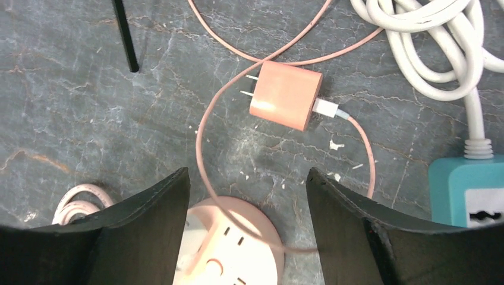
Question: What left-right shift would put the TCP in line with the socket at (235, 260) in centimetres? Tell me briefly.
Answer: Should be 1.0 centimeters left.

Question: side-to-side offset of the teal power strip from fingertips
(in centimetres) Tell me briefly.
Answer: Best guess: 12.6 centimeters right.

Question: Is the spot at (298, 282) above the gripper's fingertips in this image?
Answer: No.

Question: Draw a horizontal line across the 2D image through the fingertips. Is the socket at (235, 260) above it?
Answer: No.

